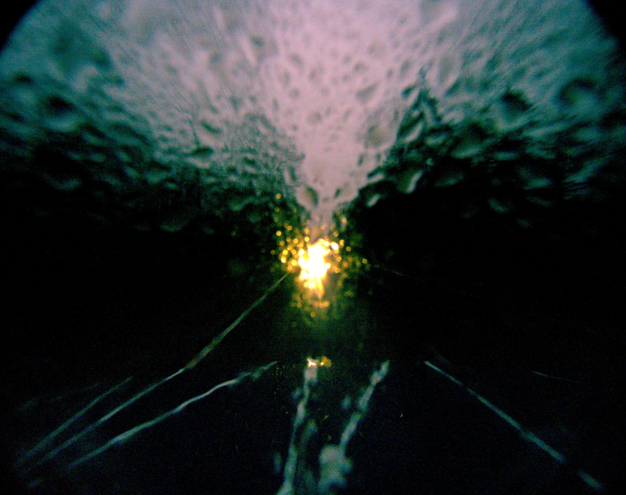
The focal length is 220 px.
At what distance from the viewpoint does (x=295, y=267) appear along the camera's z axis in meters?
18.4

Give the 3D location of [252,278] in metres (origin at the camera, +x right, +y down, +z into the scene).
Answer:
(-3.75, 1.73, 13.27)

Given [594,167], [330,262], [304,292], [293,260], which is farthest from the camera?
[293,260]

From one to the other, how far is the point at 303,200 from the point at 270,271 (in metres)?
27.1

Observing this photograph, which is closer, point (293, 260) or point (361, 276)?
point (361, 276)

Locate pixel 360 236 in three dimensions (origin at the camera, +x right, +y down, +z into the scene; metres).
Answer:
(13.29, -3.72, 62.59)

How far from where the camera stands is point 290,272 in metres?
15.2

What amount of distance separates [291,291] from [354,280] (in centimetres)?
353

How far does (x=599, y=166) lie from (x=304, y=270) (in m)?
20.6

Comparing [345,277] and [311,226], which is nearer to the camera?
[345,277]

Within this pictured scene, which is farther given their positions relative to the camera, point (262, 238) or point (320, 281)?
point (262, 238)

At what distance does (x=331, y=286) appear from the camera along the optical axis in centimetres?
945

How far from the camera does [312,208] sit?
72154 millimetres

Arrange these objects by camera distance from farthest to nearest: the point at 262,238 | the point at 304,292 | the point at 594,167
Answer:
the point at 262,238
the point at 594,167
the point at 304,292

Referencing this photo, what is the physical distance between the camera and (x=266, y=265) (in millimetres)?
22854

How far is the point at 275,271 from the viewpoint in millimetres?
17053

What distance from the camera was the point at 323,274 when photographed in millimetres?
13311

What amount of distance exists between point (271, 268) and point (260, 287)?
9272mm

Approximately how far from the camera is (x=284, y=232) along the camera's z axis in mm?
55693

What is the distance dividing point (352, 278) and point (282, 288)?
423cm

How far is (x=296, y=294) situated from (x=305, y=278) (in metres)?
4.23

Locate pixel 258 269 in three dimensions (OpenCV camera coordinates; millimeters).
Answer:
(-4998, 1733, 19736)

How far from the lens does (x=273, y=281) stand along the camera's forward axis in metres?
11.4
